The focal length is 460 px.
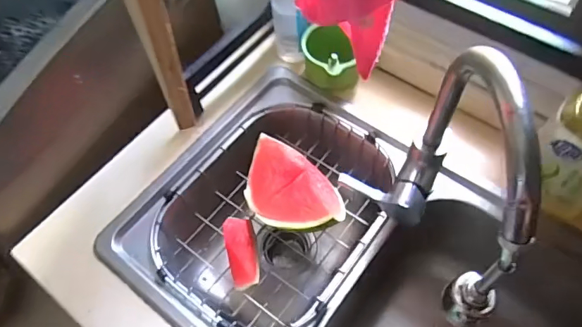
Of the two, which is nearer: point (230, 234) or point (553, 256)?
point (230, 234)

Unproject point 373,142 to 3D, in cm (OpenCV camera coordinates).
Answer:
(13.0, -3.3, 71.4)

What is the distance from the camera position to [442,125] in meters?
0.530

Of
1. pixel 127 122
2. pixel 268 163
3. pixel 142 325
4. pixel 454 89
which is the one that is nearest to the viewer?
pixel 454 89

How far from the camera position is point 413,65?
71.1cm

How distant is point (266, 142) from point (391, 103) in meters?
0.219

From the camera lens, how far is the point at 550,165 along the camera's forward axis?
1.805 ft

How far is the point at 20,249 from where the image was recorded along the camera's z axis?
650 millimetres

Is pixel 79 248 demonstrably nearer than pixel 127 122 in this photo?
Yes

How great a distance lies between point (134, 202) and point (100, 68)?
0.698 ft

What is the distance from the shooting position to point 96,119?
2.373ft

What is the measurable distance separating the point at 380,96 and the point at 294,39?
17.9cm

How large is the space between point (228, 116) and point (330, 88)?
7.03 inches

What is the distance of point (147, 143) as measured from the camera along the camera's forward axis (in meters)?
0.725

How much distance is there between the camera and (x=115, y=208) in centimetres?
67.3

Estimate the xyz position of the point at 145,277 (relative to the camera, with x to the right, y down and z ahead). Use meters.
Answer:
(-0.199, 0.155, 0.622)

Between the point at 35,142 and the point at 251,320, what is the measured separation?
0.401m

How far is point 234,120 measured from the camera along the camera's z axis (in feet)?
2.460

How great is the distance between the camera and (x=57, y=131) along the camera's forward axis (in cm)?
67.7

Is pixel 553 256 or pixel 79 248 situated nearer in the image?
pixel 79 248

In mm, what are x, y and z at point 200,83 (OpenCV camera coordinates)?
(-143, -126, 718)

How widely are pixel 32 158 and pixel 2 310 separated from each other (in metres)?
0.968

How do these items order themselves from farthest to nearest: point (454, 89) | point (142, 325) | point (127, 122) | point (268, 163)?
1. point (127, 122)
2. point (268, 163)
3. point (142, 325)
4. point (454, 89)
